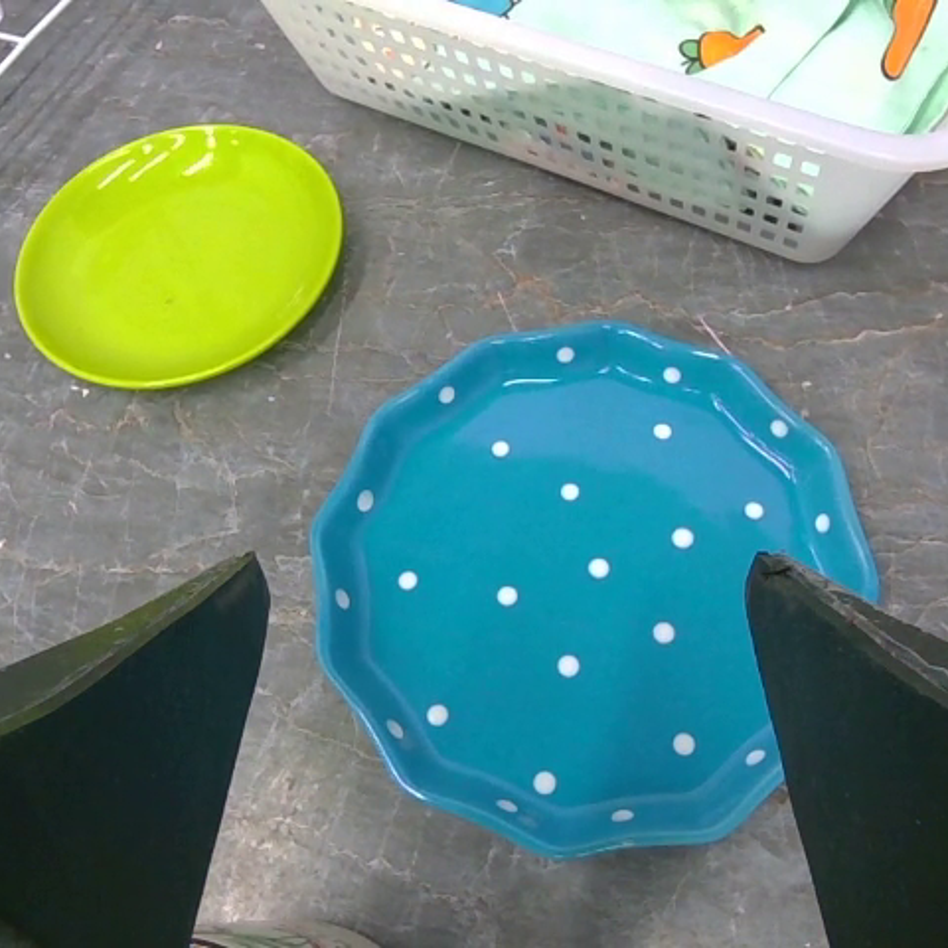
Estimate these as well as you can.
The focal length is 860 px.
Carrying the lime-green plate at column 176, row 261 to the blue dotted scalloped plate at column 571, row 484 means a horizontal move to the right in the frame.
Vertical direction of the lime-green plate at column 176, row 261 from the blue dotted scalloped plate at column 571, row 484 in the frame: up
